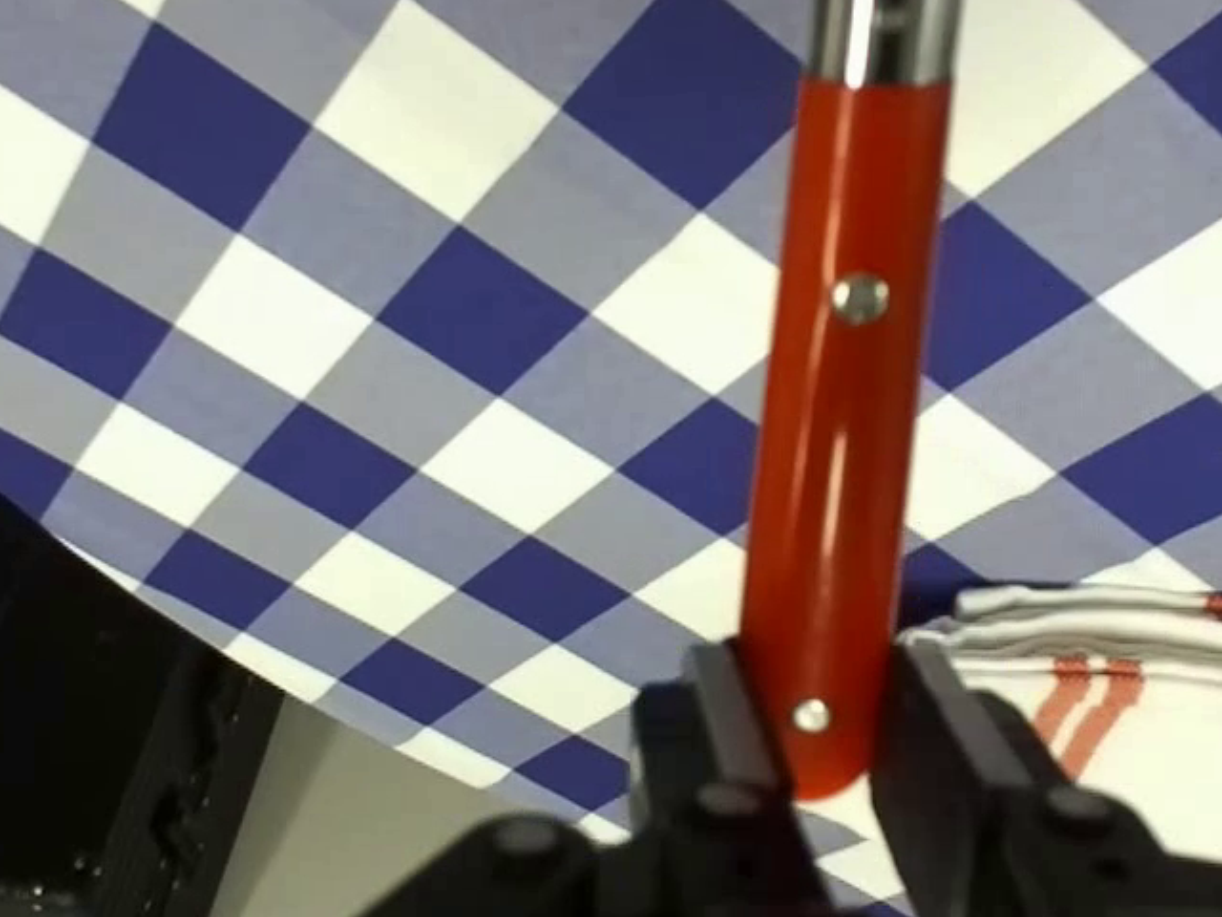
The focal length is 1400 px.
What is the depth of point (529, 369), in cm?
36.7
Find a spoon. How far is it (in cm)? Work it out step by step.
Pixel: (850, 434)
Edges: (771, 337), (923, 353)
Span in the image = sqrt((923 - 771)^2 + (353 - 337)^2) = 153 px
Actual span ≈ 1.6 cm
Distance = focal length * actual span / span in the image = 1400 * 1.6 / 153 = 14.6 cm
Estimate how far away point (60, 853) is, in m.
1.084
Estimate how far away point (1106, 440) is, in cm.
34.6
